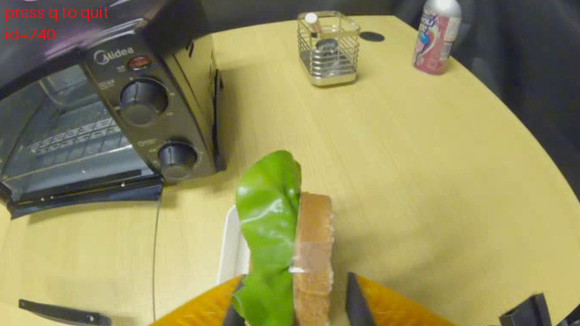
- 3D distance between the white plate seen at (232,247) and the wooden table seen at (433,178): 9.0 in
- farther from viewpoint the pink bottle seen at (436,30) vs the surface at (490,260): the pink bottle seen at (436,30)
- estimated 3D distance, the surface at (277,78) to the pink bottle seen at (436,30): 10.6 in
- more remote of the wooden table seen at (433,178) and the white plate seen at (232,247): the wooden table
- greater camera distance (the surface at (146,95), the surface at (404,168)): the surface at (404,168)
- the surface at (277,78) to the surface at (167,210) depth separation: 5.9 in
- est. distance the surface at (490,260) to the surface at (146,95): 13.3 in
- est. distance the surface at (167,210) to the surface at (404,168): 10.4 in
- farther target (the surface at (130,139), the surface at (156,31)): the surface at (130,139)
